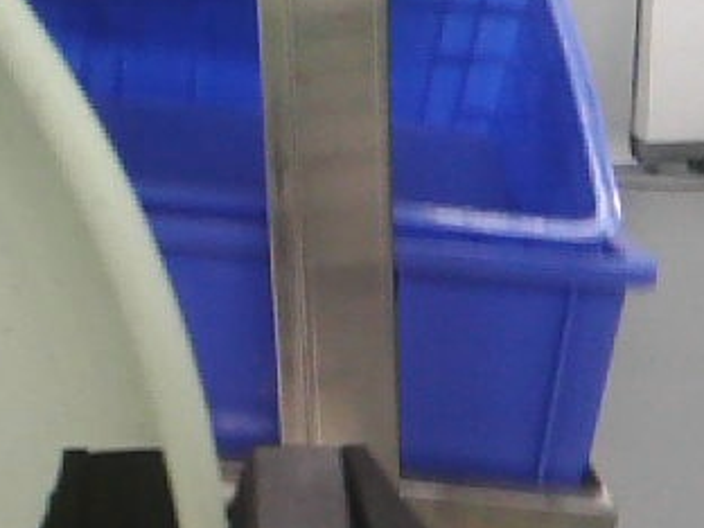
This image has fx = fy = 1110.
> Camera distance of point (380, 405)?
24 in
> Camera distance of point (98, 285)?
5 in
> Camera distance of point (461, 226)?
25 in
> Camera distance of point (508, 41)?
35 in
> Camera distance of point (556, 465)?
27 in
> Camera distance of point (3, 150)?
5 in
